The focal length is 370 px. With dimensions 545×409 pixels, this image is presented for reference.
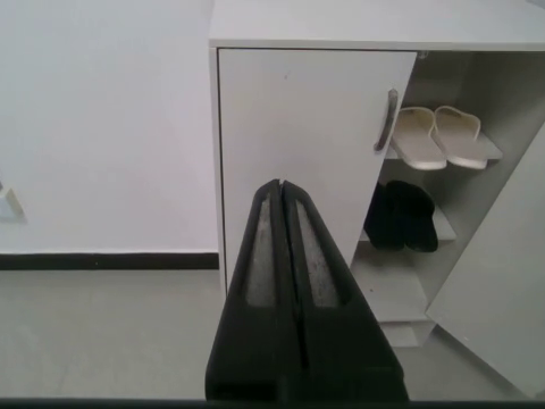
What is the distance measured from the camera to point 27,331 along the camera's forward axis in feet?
3.02

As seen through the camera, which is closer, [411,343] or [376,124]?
[376,124]

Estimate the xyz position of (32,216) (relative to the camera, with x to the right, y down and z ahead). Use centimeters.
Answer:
(-62.0, 3.0, 91.6)

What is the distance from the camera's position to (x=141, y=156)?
826mm

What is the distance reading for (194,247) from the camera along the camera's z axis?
1.03 meters

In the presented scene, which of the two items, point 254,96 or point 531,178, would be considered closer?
point 254,96

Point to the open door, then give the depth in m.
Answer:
(536, 251), 0.644 m

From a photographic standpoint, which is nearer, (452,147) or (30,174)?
(452,147)

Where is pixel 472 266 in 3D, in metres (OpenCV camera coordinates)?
(0.387, 0.120, 0.740)

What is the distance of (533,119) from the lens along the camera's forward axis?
59.6 centimetres

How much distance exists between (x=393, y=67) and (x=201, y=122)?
438 mm

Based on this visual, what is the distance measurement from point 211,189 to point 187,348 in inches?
16.08

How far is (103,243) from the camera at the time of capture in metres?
1.00

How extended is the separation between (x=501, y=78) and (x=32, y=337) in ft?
3.89

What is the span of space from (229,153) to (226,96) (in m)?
0.09

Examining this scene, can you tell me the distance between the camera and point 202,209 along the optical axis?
0.95m

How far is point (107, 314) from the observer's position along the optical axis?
3.173ft

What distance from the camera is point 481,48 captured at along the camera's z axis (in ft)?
1.50
